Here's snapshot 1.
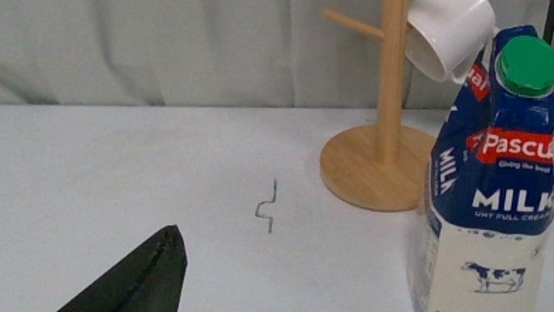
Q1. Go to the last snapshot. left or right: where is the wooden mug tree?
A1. Right

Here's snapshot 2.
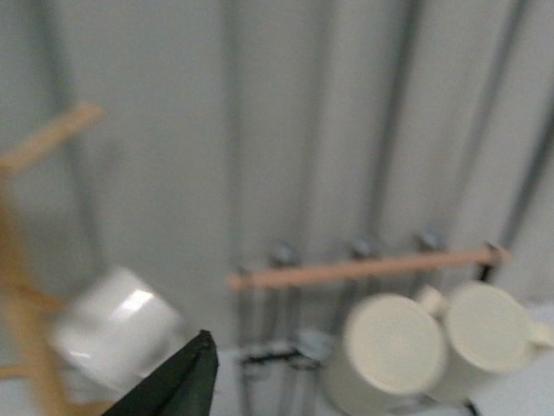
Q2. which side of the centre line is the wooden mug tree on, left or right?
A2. Left

